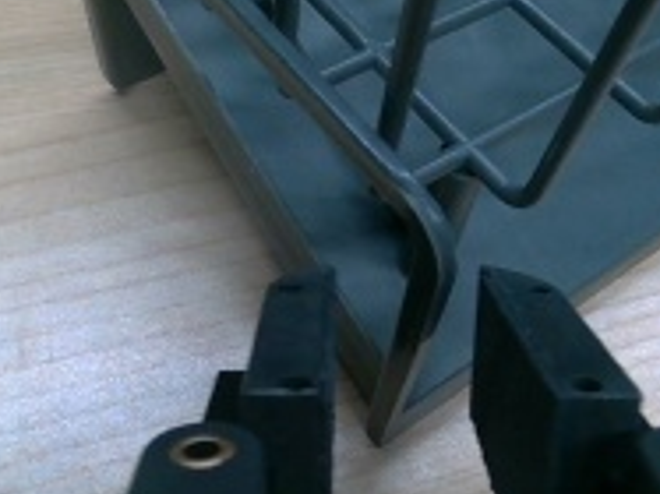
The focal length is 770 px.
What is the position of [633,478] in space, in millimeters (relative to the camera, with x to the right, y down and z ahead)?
(27, 21, 68)

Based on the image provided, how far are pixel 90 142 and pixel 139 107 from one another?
0.53 inches

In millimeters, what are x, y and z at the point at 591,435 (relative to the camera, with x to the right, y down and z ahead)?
(25, 18, 71)

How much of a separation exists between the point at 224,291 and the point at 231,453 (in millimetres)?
77

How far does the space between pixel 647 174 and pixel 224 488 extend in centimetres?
10.9

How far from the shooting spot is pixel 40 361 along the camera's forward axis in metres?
0.13

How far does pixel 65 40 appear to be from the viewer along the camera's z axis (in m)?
0.17

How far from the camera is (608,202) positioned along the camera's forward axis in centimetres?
13.5

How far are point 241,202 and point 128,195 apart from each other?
2.2 cm

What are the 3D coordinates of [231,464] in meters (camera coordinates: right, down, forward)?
(-0.008, 0.019, 0.065)

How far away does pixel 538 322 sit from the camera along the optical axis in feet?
0.28

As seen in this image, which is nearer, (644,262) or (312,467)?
(312,467)

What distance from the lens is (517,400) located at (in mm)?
82

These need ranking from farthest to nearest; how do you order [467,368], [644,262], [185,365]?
[644,262]
[185,365]
[467,368]

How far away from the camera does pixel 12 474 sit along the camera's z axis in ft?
0.40

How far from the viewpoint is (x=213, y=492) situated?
61 mm

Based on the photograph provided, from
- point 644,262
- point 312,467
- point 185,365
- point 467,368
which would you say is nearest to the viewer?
point 312,467

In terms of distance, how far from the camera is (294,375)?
74 millimetres

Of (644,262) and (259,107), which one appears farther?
(644,262)

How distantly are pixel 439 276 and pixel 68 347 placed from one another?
3.23 inches

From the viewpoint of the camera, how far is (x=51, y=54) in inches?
6.60

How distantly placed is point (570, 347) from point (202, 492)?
0.133 ft

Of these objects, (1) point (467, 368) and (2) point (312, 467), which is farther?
(1) point (467, 368)
